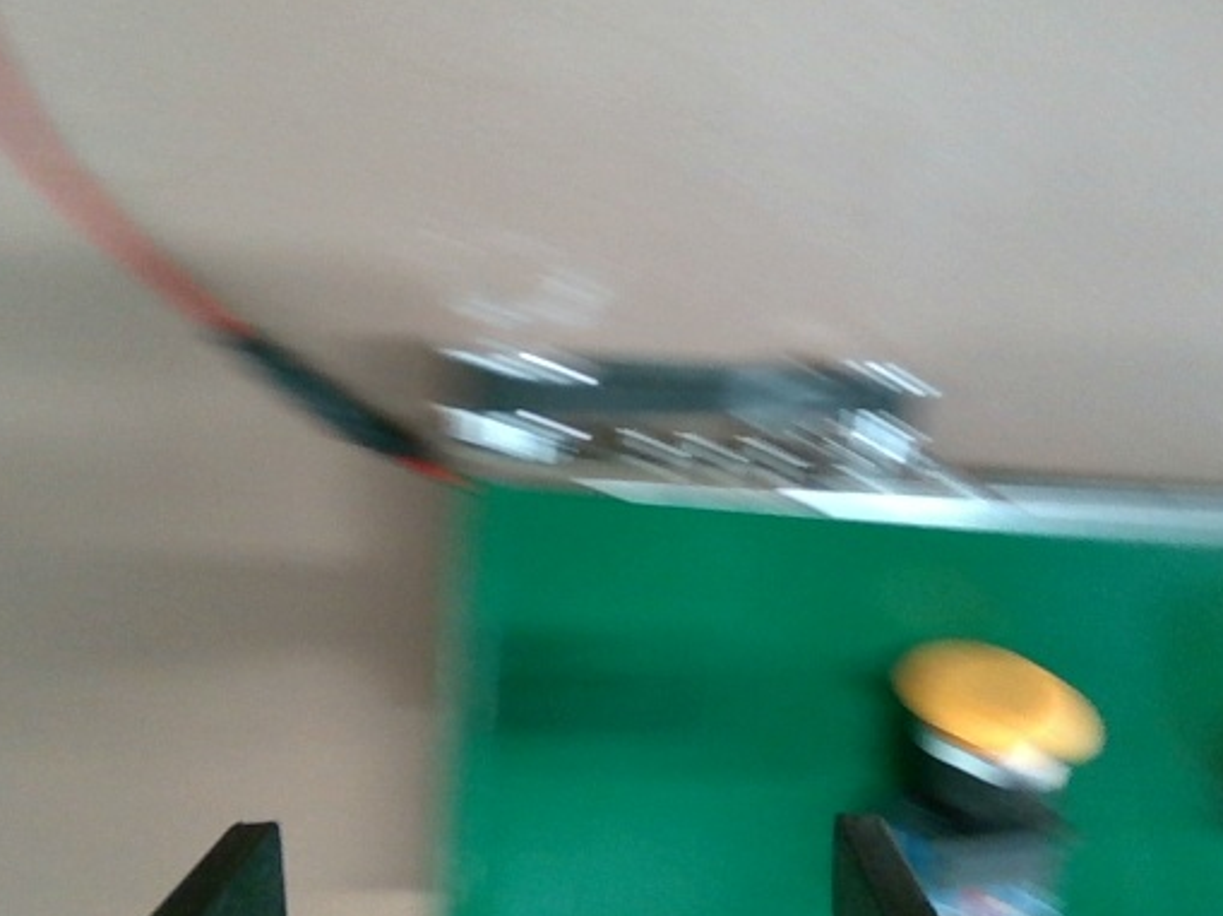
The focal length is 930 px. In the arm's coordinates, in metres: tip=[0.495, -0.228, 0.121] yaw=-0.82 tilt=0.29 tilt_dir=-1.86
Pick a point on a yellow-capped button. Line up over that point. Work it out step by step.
Yellow-capped button: at (981, 693)
Spot straight below the gripper: (539, 663)
Error right in the image ≈ 0.110 m
Error up in the image ≈ -0.016 m
Image right, in the arm's axes = (cos(yaw), sin(yaw)) = (cos(-0.82), sin(-0.82)) = (0.682, -0.731)
Image up, in the arm's axes = (-sin(yaw), cos(yaw)) = (0.731, 0.682)
Move = error right * image right + error up * image up = 0.110 * (0.682, -0.731) + (-0.016) * (0.731, 0.682) = (0.063, -0.091) m
New position = tip + move = (0.495, -0.228) + (0.063, -0.091) = (0.558, -0.319) m
Length of the move = sqrt(0.063^2 + (-0.091)^2) = 0.111 m
Lined up to begin with (within 0.02 m)? 0.111 >= 0.02, so no
